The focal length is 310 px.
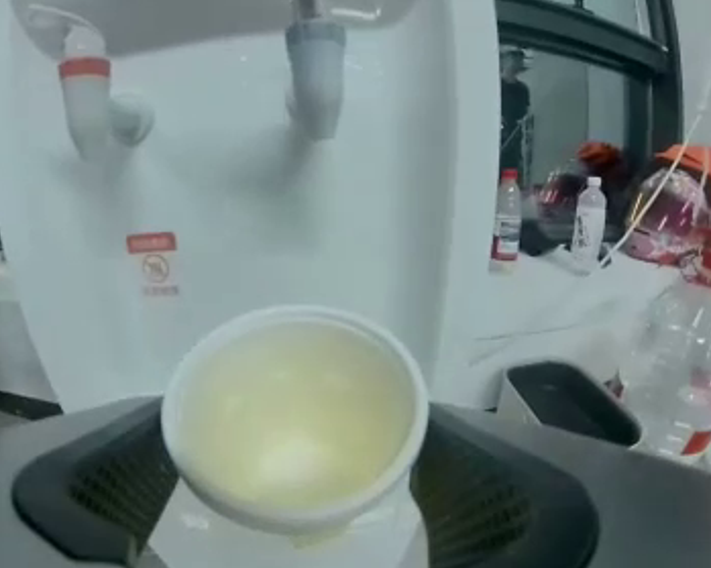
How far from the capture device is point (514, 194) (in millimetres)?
637

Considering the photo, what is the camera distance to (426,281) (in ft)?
0.614

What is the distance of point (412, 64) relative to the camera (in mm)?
145

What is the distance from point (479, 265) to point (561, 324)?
1.983 ft

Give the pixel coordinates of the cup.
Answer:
(294, 422)

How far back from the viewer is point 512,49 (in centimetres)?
79.7

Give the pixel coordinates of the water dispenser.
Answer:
(231, 84)

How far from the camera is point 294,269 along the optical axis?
0.185 metres

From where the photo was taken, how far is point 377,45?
143mm

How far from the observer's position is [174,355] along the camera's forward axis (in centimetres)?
19.1

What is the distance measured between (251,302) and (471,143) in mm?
159

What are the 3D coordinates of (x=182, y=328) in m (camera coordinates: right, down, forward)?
(-0.115, 0.033, 0.186)

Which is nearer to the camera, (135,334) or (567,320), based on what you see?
(135,334)

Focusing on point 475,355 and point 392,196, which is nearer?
point 392,196

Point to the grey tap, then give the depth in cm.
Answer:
(318,55), 11.0 cm

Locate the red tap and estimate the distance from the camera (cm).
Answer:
[90,84], 8.8 cm

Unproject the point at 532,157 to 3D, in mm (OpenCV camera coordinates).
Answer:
(727, -484, 1129)

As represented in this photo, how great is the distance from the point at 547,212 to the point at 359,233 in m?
1.248

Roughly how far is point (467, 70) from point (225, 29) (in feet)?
0.438

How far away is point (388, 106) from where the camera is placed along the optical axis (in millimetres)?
158

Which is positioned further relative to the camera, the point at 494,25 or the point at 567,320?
the point at 567,320
